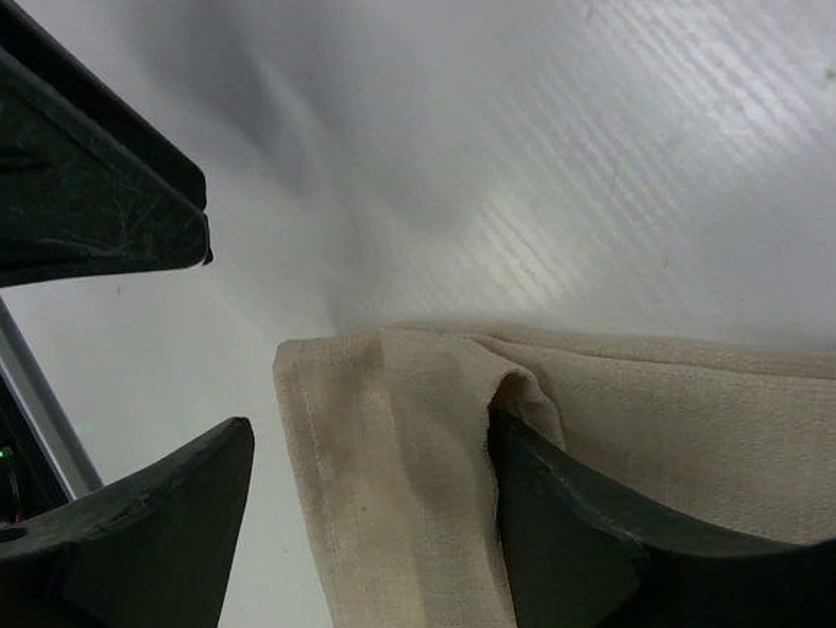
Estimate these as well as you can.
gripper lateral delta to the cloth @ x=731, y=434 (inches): right 3
